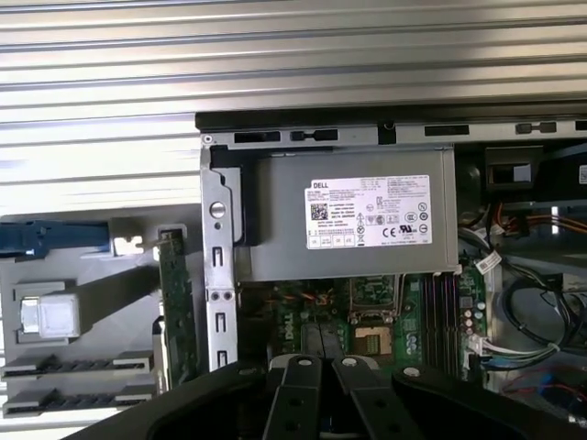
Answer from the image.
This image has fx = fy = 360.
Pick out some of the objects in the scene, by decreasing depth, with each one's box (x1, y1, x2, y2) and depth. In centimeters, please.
green motherboard: [268, 257, 487, 376]; 36.8 cm
black cable: [502, 279, 582, 351]; 33.4 cm
black cable: [485, 203, 499, 251]; 32.8 cm
green circuit board: [159, 229, 197, 389]; 32.5 cm
blue connector: [0, 221, 110, 261]; 23.7 cm

